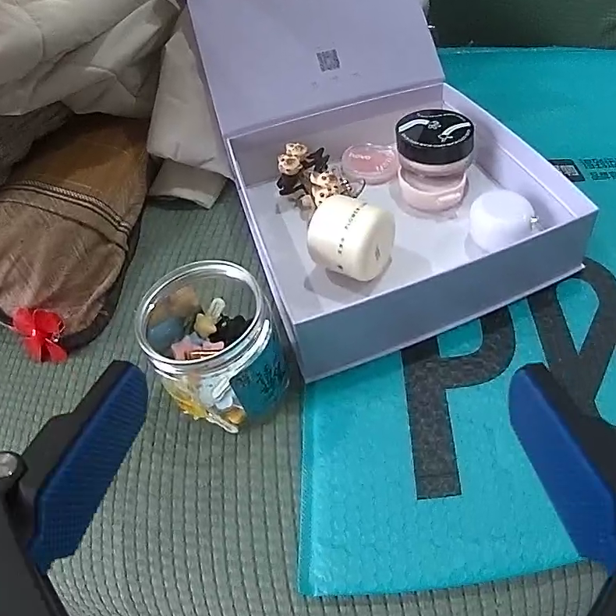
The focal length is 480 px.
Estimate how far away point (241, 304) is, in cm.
29.5
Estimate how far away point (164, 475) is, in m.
0.253
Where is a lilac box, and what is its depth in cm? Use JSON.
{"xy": [316, 49], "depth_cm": 43.7}
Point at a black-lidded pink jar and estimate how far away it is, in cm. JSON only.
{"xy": [433, 140], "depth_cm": 37.8}
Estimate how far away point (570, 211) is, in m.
0.325
